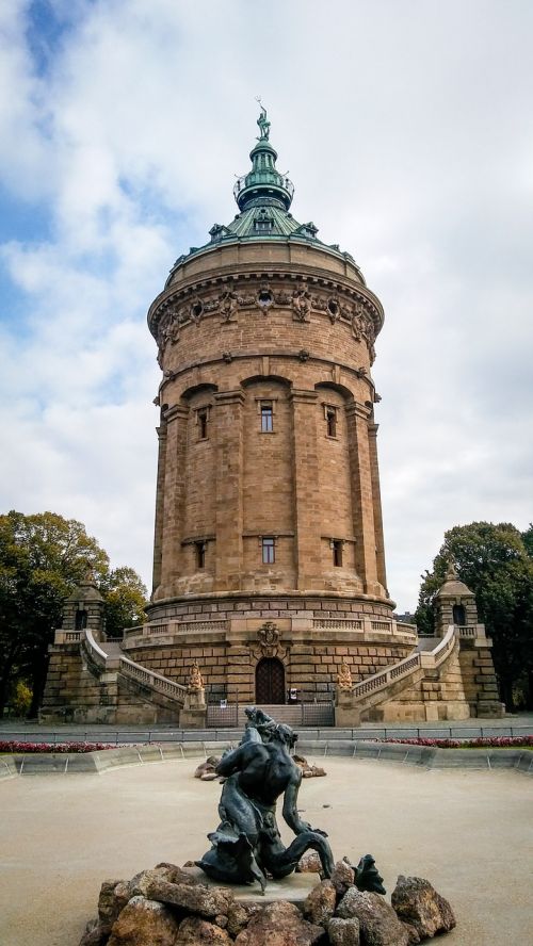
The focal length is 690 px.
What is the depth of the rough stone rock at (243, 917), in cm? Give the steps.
Edge pixels: (257, 903), (233, 938)
Real span ~ 34.6 cm
Apparent span = sqrt((257 - 233)**2 + (938 - 903)**2) = 42 px
Distance = focal length * real span / apparent span = 690 * 34.6 / 42 = 568.4 cm
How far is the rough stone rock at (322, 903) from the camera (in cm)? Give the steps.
Edge pixels: (323, 880), (323, 926)
Real span ~ 37.8 cm
Apparent span = 926 - 880 = 46 px
Distance = focal length * real span / apparent span = 690 * 37.8 / 46 = 567.0 cm
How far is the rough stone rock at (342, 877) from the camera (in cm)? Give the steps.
Edge pixels: (342, 860), (342, 897)
Real span ~ 33.8 cm
Apparent span = 897 - 860 = 37 px
Distance = focal length * real span / apparent span = 690 * 33.8 / 37 = 630.3 cm
